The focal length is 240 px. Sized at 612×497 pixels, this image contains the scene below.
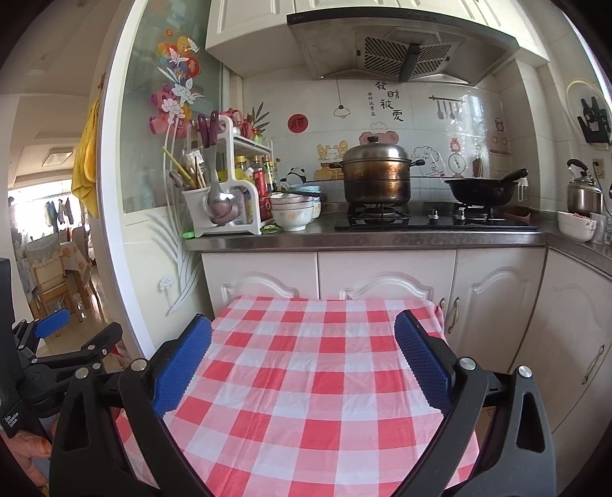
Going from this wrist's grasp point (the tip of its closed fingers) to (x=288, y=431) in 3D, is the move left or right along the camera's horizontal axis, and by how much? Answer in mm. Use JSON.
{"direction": "left", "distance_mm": 23}

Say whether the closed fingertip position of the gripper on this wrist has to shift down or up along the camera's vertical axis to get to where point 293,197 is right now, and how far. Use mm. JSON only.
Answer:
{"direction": "up", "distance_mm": 182}

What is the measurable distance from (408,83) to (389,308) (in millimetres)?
1081

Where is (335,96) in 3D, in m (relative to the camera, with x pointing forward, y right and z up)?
(0.987, 0.164, 0.765)

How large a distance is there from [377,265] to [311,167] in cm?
68.0

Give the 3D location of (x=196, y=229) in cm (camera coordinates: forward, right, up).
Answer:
(72.6, -35.6, 6.8)

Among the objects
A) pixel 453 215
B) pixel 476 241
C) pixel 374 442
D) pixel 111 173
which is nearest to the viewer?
pixel 374 442

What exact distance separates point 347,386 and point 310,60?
1.147 meters

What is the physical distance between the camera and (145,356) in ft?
1.751

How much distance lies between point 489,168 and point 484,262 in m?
0.719

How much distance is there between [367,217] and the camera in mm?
793

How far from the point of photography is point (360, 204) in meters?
0.854

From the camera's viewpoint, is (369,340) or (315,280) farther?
(315,280)

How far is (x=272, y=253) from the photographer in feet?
2.300

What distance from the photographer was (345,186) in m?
0.829

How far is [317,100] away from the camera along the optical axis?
101.2cm

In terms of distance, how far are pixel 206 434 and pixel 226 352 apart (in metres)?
0.222

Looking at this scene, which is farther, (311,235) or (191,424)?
(311,235)

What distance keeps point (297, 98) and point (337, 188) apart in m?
0.526

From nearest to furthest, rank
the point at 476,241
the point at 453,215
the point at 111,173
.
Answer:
the point at 111,173 → the point at 476,241 → the point at 453,215

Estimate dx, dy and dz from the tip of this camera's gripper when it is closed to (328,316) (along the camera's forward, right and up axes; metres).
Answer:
(0.468, 0.067, -0.140)

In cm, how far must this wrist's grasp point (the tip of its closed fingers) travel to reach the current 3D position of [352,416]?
28.9

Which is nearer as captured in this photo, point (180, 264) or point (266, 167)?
point (180, 264)

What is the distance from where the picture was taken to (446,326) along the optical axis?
632 mm

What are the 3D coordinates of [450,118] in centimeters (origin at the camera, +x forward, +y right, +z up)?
(87.5, 75.0, 66.4)

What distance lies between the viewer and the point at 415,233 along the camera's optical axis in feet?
1.859

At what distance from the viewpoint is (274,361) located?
0.442 meters
